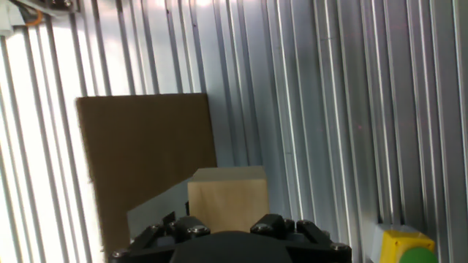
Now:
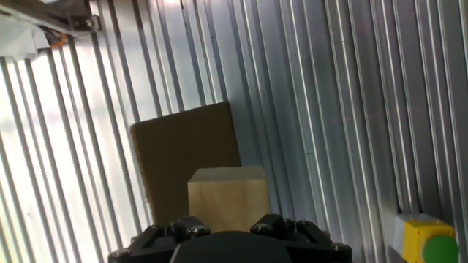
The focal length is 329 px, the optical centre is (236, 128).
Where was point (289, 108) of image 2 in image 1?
[270, 104]
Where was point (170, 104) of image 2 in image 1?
[145, 92]
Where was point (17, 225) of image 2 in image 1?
out of view
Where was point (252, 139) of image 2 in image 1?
[229, 134]
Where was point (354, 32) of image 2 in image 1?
[341, 29]
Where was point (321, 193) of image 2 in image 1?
[298, 195]
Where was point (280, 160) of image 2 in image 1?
[257, 158]
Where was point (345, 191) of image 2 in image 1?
[324, 195]
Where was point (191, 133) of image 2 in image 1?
[158, 119]
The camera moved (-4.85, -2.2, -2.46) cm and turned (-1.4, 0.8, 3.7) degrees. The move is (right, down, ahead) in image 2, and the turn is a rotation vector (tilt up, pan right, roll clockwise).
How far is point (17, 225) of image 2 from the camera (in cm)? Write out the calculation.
Same point in image 1: out of view, so can't triangulate
Depth by eye ≈ 58.7 cm
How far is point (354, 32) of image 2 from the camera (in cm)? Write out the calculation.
Same point in image 1: (341, 29)
Lens distortion: small
With the camera's turn undone = (341, 29) rotated by (1.4, -0.8, -3.7) degrees = (330, 14)
Parallax in x = 330 - 354 = -24 px
Pixels from centre = 330 - 236 = 94 px
Depth = (focal length × move right - pixels from centre × move ahead) / parallax = (329 × (-4.85) - 94 × (-2.46)) / (-24) = (-1595.65 - (-231.24)) / (-24) = -1364.41 / (-24) = 56.9 cm
